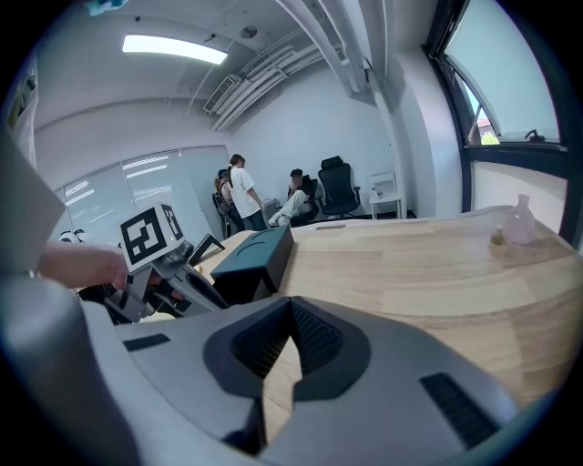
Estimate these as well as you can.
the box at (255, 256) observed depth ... 0.30 m.
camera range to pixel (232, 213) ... 2.50 m.
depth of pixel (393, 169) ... 1.73 m.
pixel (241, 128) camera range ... 2.68 m.
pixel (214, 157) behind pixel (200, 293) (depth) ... 2.48 m.
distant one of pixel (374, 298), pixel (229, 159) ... Pixel (229, 159).
